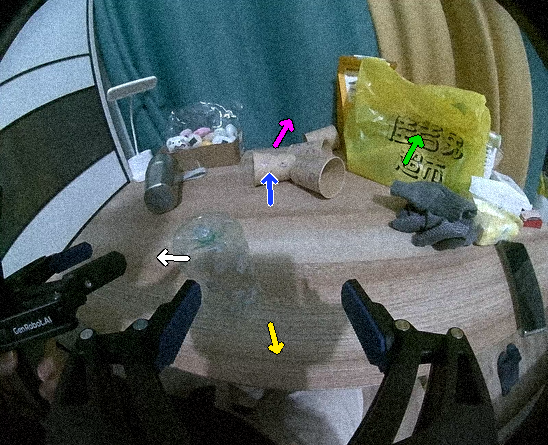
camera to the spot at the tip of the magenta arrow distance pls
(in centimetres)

55.5 cm

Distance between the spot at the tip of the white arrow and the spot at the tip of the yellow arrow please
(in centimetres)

22.9 cm

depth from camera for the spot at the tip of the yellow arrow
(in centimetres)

17.4 cm

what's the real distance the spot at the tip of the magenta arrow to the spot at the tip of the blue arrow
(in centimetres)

26.6 cm

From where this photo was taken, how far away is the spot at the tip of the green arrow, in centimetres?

29.8 cm

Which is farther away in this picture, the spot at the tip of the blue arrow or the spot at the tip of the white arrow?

The spot at the tip of the blue arrow

